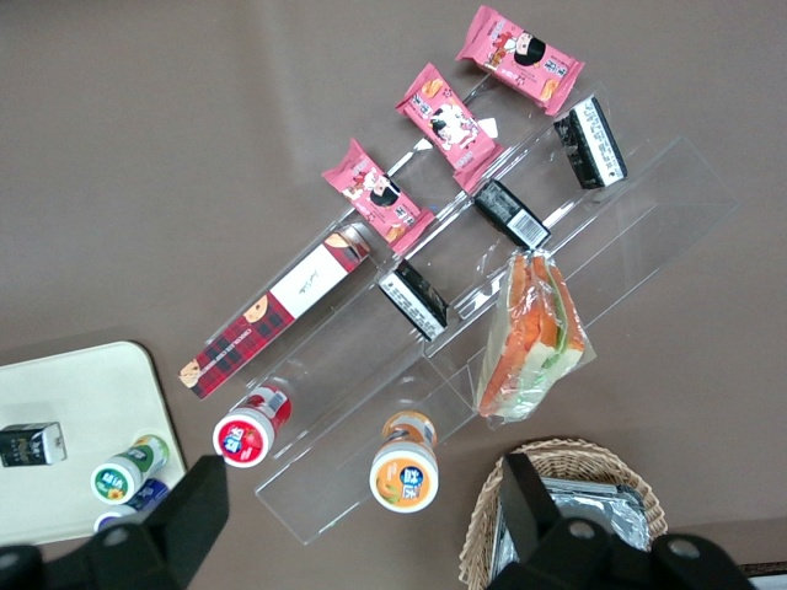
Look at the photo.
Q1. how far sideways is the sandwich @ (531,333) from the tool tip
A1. Should be 10.3 centimeters to the right.

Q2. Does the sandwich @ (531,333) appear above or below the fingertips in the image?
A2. In the image, the sandwich @ (531,333) is above the fingertips.

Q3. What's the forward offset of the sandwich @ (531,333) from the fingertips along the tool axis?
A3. About 18.2 centimeters, forward only.

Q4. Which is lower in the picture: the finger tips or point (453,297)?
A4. The finger tips are lower in the picture.

